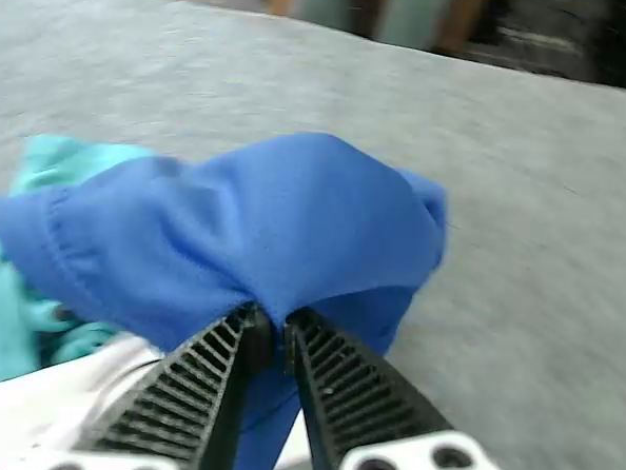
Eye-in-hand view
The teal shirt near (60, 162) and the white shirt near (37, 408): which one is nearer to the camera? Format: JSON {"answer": "white shirt"}
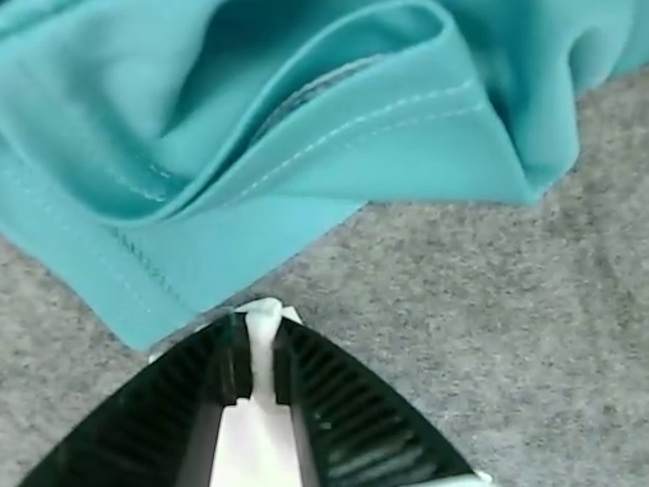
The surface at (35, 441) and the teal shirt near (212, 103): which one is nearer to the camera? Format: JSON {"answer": "teal shirt near (212, 103)"}
